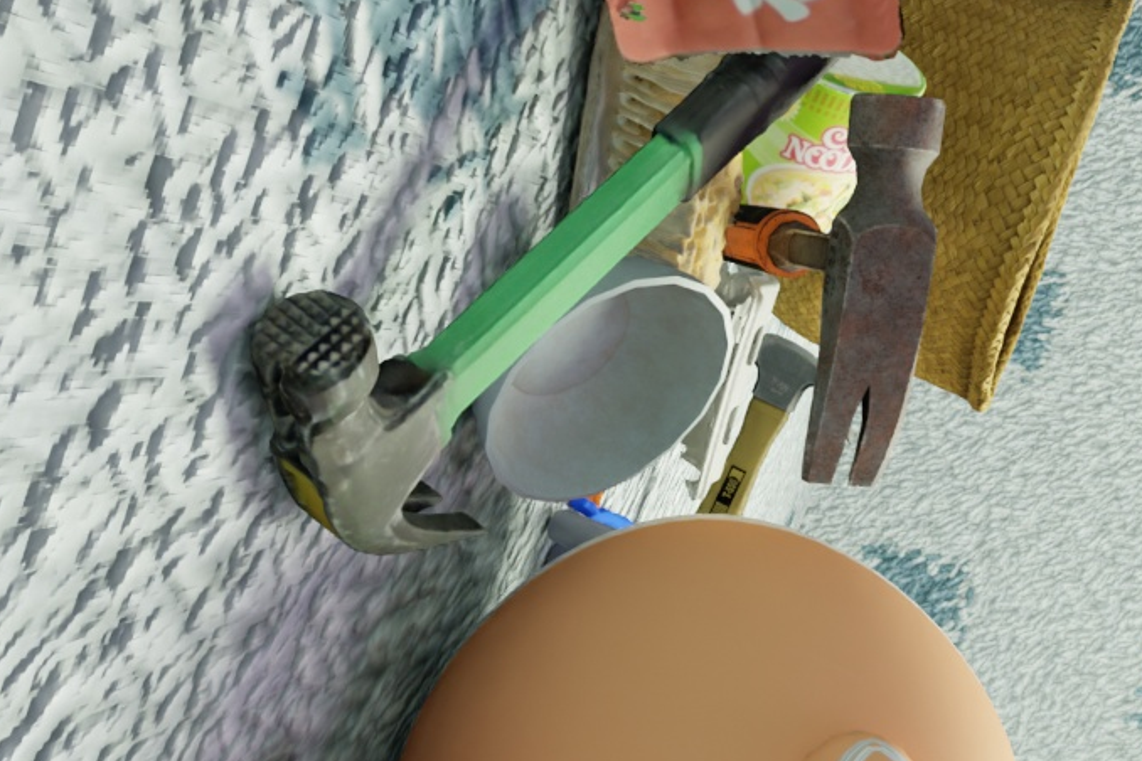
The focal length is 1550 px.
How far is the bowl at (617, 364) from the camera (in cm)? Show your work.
Endpoints: (504, 486), (712, 290)
True size ≈ 10.8 cm
Size in pixels = √((712 - 504)² + (486 - 290)²) = 286 px
Distance from the camera = focal length · true size / size in pixels = 1550 · 10.8 / 286 = 58.5 cm
